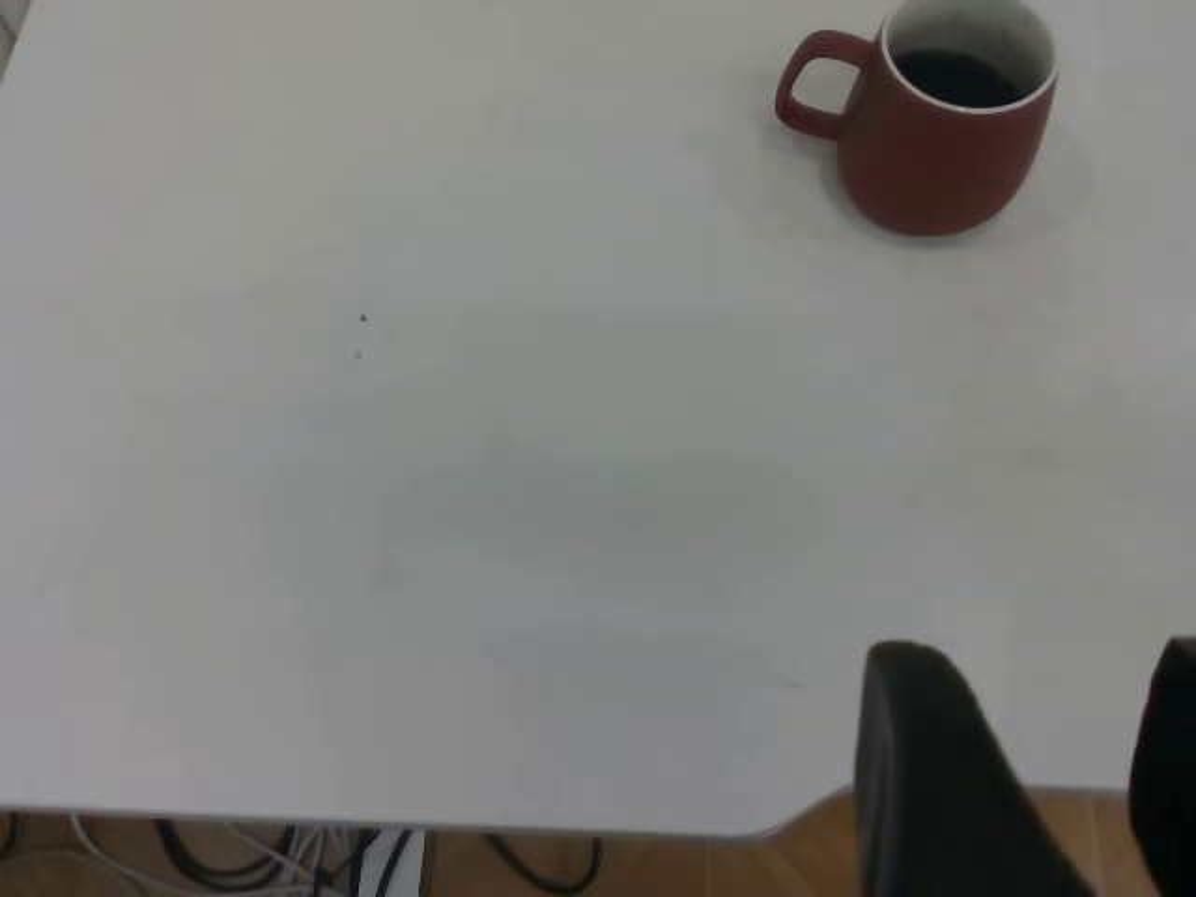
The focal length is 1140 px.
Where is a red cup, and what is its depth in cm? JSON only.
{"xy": [931, 167], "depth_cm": 52.7}
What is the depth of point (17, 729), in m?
0.47
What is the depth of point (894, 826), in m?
0.10
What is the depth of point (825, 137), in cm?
59.7
